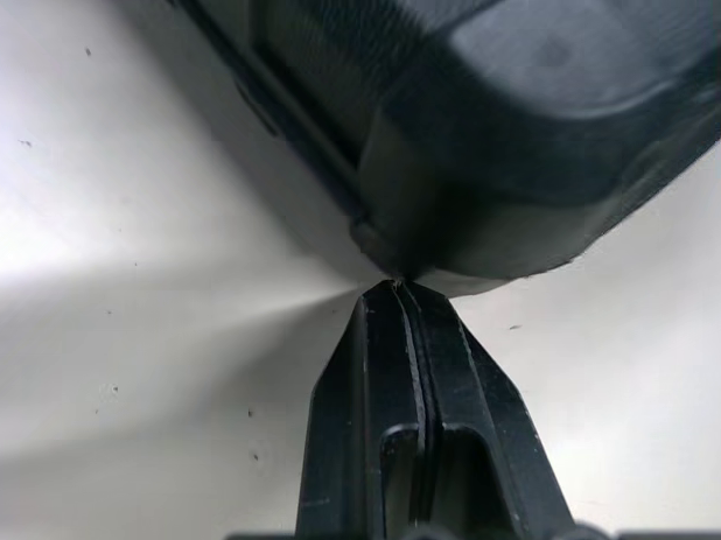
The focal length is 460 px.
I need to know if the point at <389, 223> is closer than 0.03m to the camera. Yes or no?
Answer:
no
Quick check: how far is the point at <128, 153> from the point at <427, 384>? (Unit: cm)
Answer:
about 8.0cm
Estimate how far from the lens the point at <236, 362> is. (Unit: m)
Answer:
about 0.096m
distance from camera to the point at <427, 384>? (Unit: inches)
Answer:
about 2.5in
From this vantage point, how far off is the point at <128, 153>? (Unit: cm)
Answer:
about 9.8cm
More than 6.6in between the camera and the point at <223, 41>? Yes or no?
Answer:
no
